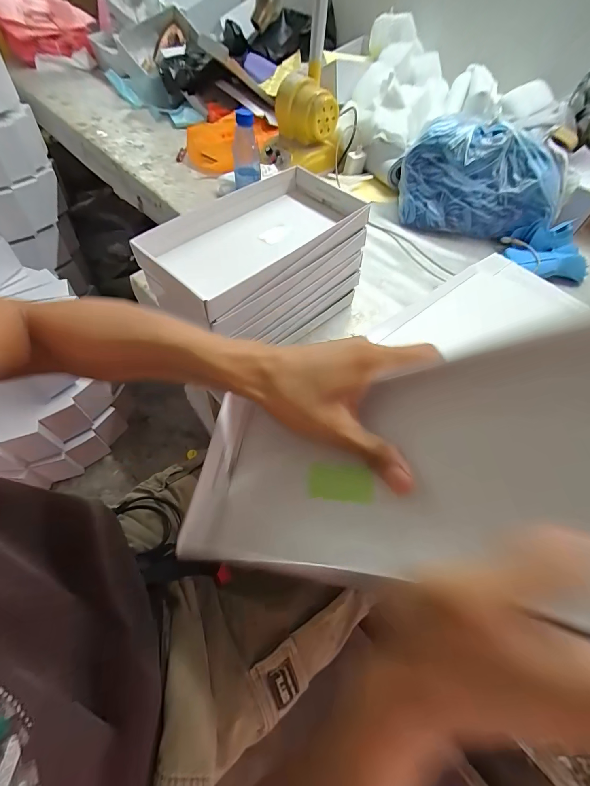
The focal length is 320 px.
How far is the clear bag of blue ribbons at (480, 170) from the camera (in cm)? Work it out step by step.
Endpoints: (398, 180), (562, 180)
True size ≈ 36.3 cm
Size in pixels = 562 − 398 = 164 px
Distance from the camera = focal length × true size ÷ size in pixels = 320 × 36.3 ÷ 164 = 70.8 cm
